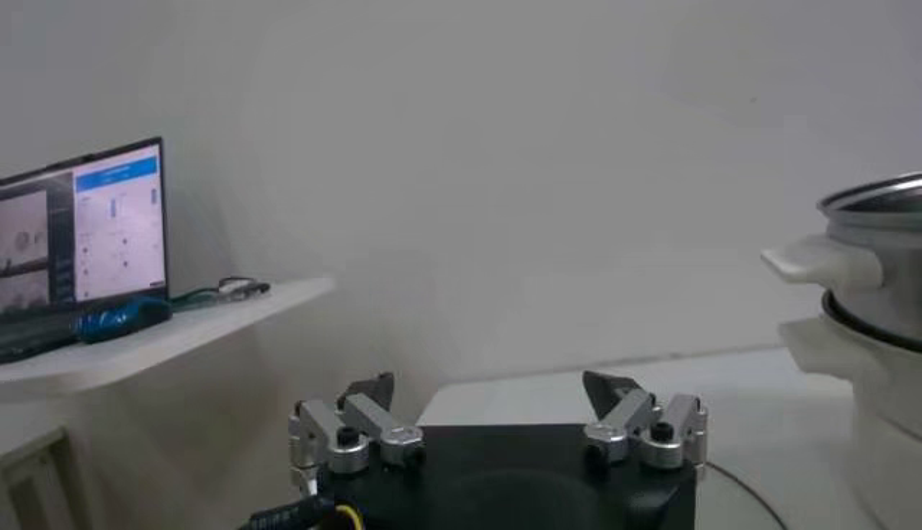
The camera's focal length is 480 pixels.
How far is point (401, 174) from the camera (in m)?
0.726
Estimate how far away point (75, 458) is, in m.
1.005
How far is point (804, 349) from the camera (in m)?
0.311
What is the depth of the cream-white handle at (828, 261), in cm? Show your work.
Real size ≈ 7.6 cm
Opposite edges: (763, 251), (882, 271)
Size in pixels = sqrt((882 - 763)^2 + (271 - 251)^2) = 121 px
Distance = focal length * real size / size in pixels = 480 * 7.6 / 121 = 30.1 cm
